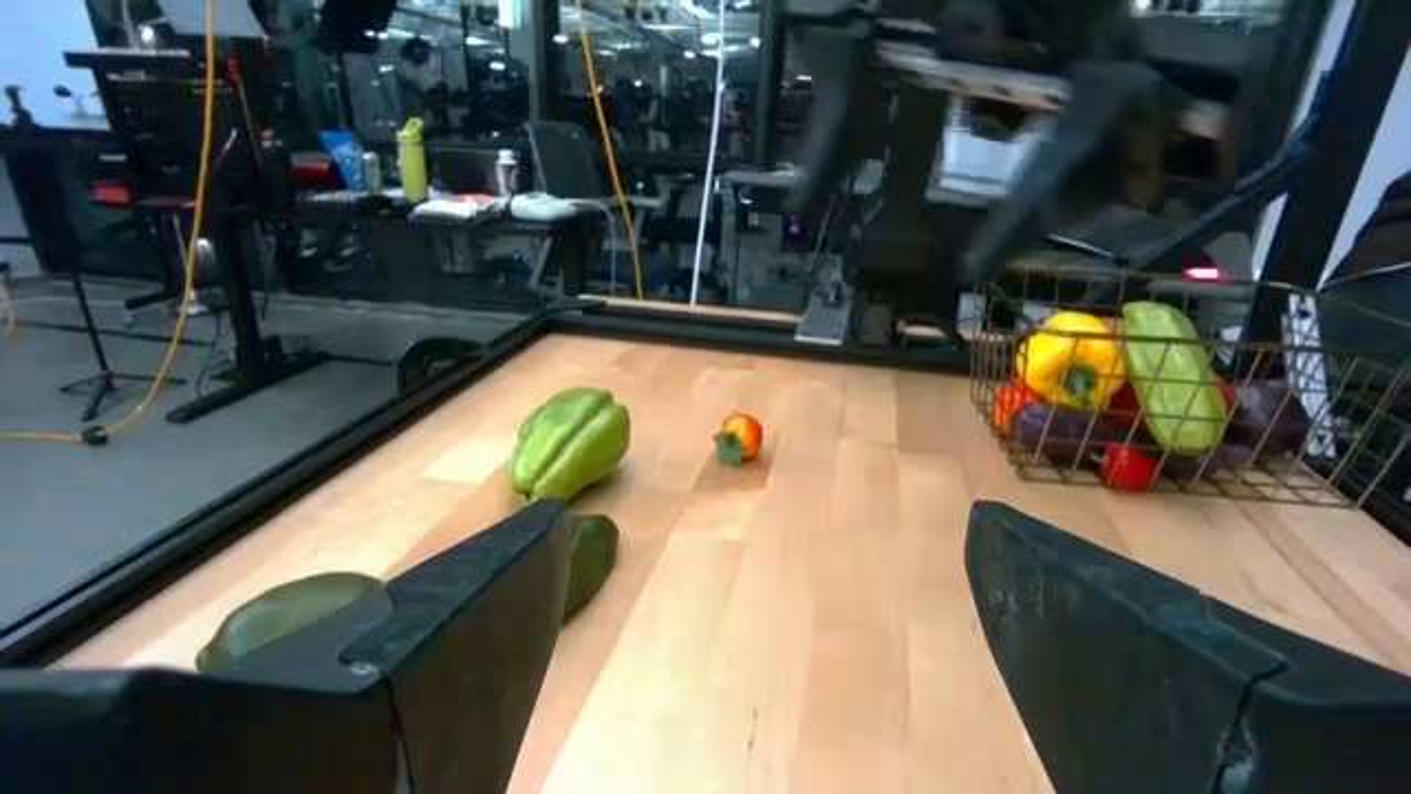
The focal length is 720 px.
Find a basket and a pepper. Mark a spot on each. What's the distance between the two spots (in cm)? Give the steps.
Basket: at (1306, 428), depth: about 53.1 cm
Pepper: at (1070, 365), depth: about 55.9 cm
Offset in the image plane: about 17.3 cm
Depth offset = 55.9 - 53.1 = 2.8 cm
Total distance = sqrt(offset in the image plane^2 + depth offset^2) = sqrt(17.3^2 + 2.8^2) = 17.5 cm
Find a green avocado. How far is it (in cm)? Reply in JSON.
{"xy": [292, 605], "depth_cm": 30.2}
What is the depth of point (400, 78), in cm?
349.3
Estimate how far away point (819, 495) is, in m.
0.499
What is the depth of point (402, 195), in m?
2.369
